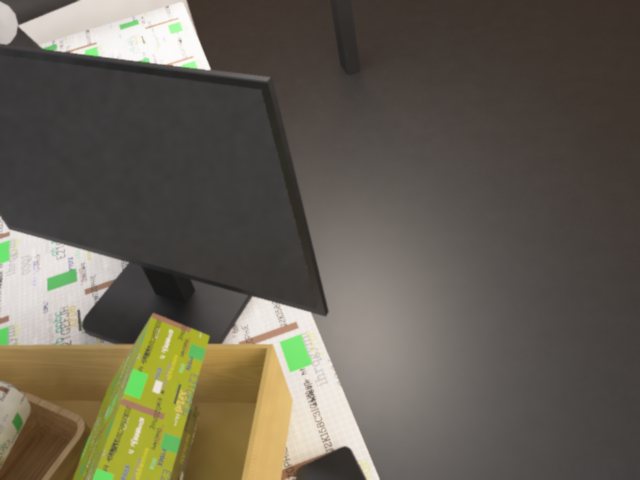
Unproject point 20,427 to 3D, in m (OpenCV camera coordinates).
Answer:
(-0.330, 0.207, 0.765)

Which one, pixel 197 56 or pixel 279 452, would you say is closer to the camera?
pixel 279 452

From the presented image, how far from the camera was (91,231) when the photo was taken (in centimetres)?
93.8

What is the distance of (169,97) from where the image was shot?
0.672m

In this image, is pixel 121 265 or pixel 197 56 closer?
pixel 121 265

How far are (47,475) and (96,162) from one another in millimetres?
350

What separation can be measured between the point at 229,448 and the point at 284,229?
28.1cm

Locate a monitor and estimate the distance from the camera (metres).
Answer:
(157,186), 0.791 metres

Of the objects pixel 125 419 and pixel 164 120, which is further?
pixel 164 120

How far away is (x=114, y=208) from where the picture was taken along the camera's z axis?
868 millimetres

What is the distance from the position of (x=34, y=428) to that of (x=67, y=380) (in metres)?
0.069

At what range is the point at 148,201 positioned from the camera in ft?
2.697

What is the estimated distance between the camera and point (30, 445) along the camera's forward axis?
2.840ft

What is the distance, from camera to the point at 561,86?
2302 millimetres

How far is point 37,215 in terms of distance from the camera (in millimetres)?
973

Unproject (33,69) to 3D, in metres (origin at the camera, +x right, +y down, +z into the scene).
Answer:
(-0.303, -0.181, 0.735)

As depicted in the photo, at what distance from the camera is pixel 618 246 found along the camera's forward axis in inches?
70.45

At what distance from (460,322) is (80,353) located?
108.1 centimetres
